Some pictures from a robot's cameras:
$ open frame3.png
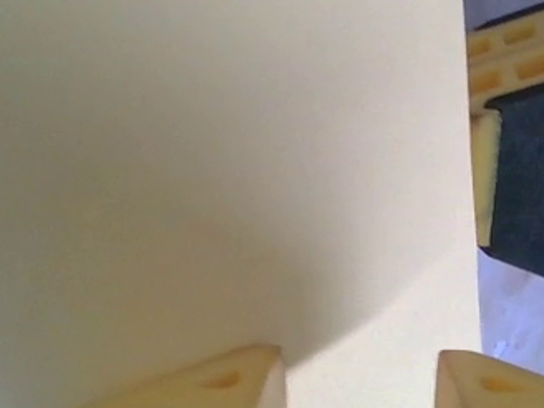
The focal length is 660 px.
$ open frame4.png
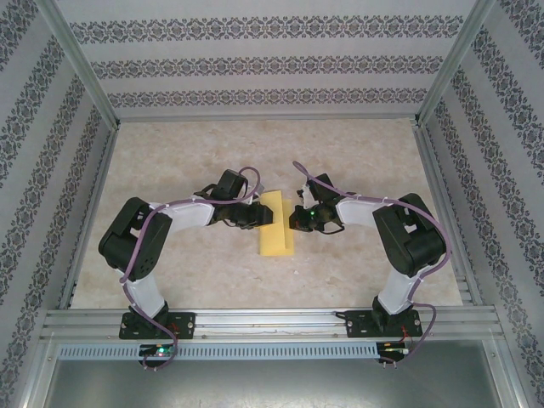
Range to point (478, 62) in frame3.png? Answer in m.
0.139 m
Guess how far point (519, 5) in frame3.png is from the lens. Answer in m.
0.192 m
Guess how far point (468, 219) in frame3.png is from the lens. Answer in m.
0.105 m
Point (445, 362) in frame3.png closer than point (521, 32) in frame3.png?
Yes
